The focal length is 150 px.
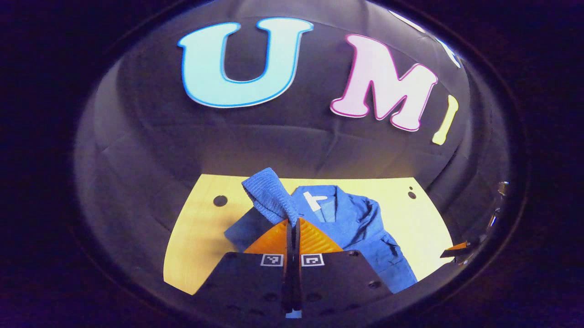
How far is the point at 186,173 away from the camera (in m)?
0.539

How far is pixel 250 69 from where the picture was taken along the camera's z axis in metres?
0.247

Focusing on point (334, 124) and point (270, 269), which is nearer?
point (270, 269)

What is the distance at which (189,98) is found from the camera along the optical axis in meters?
0.285

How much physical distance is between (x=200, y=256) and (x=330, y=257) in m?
0.417

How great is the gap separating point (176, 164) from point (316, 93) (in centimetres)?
61.6

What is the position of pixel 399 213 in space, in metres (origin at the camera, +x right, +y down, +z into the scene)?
(0.434, 0.213, 0.441)

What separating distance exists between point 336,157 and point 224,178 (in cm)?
45.1

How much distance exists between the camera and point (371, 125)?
0.375 m

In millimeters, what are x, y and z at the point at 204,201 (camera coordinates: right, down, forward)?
(-319, 141, 455)

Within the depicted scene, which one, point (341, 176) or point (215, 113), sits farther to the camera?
point (341, 176)

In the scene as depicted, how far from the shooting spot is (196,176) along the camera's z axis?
0.559 metres

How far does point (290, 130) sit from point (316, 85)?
0.160 m

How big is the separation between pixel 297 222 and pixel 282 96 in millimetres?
312

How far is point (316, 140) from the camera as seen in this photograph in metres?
0.423

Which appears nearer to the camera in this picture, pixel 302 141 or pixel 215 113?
pixel 215 113

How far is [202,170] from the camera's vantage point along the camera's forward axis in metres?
0.529

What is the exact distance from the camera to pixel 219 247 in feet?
1.044

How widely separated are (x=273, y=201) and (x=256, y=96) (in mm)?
287

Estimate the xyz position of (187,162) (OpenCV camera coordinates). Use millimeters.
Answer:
(-422, -23, 486)

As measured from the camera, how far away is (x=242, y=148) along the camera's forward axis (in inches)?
17.47

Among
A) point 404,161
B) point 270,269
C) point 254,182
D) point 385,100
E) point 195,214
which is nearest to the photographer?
point 270,269

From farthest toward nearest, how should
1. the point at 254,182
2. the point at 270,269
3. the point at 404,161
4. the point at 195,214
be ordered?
the point at 404,161 → the point at 195,214 → the point at 254,182 → the point at 270,269
